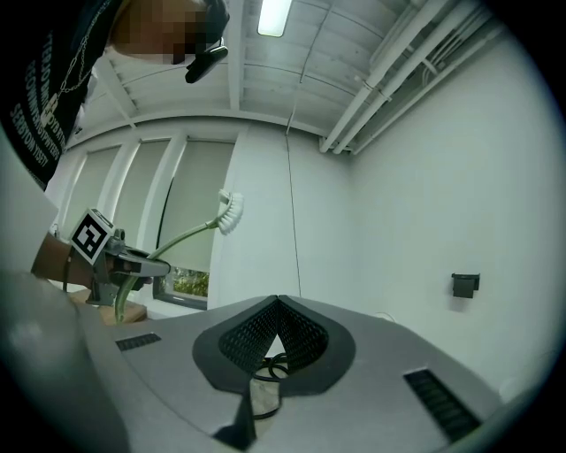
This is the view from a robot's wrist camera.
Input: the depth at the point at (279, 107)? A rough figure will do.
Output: 128 cm
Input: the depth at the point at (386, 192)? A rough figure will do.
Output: 114 cm
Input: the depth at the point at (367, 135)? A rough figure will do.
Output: 133 cm
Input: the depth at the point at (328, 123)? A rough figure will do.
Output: 145 cm
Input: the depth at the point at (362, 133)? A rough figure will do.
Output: 142 cm
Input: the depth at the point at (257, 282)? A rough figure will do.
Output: 114 cm
